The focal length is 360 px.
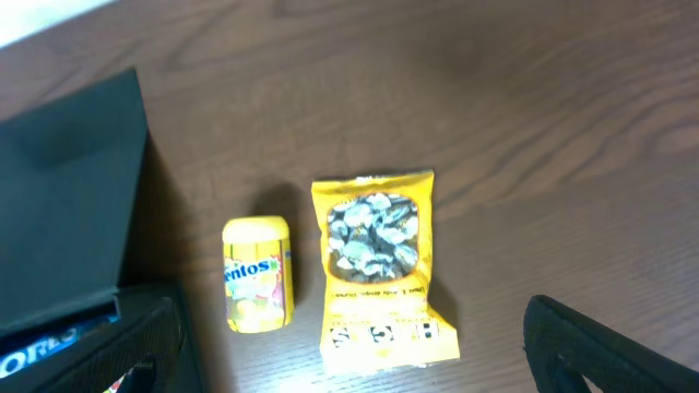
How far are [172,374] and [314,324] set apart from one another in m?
0.250

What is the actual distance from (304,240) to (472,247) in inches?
6.07

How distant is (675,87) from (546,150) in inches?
4.60

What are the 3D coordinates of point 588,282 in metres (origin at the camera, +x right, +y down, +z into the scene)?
(0.204, 0.074, 0.296)

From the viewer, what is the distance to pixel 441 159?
1.071 feet

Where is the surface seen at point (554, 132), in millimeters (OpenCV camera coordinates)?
(185, -55, 313)

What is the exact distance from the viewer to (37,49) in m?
0.419

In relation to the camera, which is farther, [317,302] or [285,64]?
[285,64]

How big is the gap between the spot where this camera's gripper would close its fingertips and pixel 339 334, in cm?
21.8

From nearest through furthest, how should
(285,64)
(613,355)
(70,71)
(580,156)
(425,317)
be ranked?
(613,355) → (425,317) → (580,156) → (285,64) → (70,71)

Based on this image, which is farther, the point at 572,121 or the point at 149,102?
the point at 149,102

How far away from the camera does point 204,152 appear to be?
367mm

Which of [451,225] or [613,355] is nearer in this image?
[613,355]

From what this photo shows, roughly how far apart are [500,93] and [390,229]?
0.163 meters

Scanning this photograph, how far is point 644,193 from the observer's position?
0.295m

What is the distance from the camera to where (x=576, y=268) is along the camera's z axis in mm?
298

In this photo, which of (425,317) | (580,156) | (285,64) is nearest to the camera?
(425,317)

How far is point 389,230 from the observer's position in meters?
0.300

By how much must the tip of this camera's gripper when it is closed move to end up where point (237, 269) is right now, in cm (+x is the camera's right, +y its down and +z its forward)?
(-8.8, 2.5, 19.2)

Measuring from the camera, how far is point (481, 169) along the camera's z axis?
1.048 feet

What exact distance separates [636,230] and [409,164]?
0.646ft

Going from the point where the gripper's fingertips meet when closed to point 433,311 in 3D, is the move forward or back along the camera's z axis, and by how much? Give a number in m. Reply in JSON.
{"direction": "forward", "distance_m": 0.191}

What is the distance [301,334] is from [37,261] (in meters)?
0.249

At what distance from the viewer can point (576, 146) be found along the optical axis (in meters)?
0.308

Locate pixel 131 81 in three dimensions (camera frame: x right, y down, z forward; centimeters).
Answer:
(-23.9, -12.6, 39.1)

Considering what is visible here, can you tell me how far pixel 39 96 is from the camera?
0.411m

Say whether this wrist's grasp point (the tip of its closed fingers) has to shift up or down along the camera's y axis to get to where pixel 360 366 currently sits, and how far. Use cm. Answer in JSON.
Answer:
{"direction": "down", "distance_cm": 11.3}
